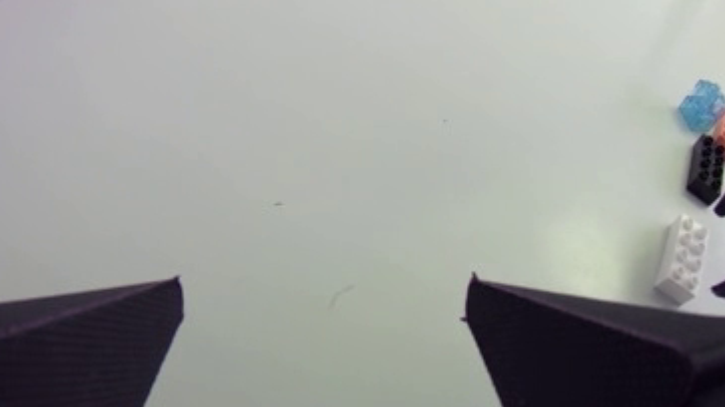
Tell me the depth offset from pixel <84, 282> to the blue brick at <700, 104>. Report lengths in millimetres. approximately 76 mm
Tell me the depth offset from pixel <508, 402> to the white brick at <682, 260>. Report lengths in millimetres. approximately 186 mm
Tell me the depth offset from pixel <318, 308> to pixel <692, 112>. Report lengths in millimetres. approximately 85 mm
Range to pixel <420, 88>, in millimetres? approximately 368 mm
Please give distance of the blue brick at <700, 104> from the white brick at <682, 260>. Report lengths in millimetres. approximately 180 mm
